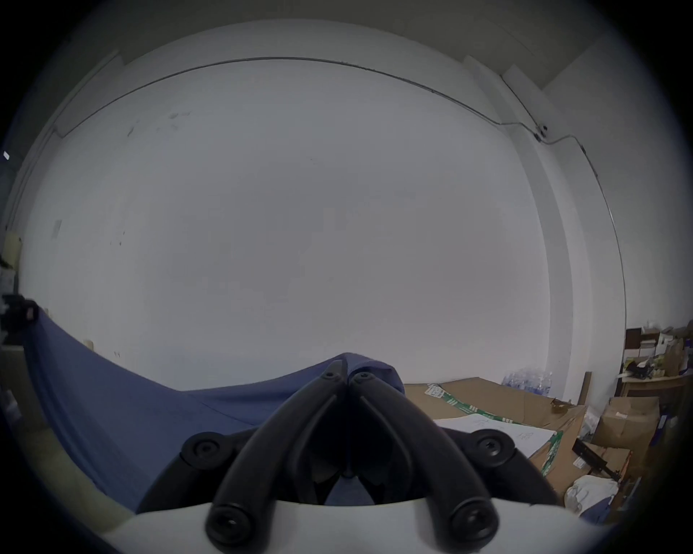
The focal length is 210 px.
From where the camera stands, is the spot at (x=511, y=170) or the spot at (x=444, y=316) closer?
=> the spot at (x=444, y=316)
From where the camera stands, is the spot at (x=438, y=123) or the spot at (x=406, y=246) closer?
=> the spot at (x=406, y=246)
Please report the distance between the lens and the spot at (x=509, y=239). In inches, please.
=> 41 inches
Report the depth value at the spot at (x=500, y=211). In inches, please.
=> 42 inches
What's the range from the camera to the spot at (x=422, y=130)? In inches, please.
=> 42 inches
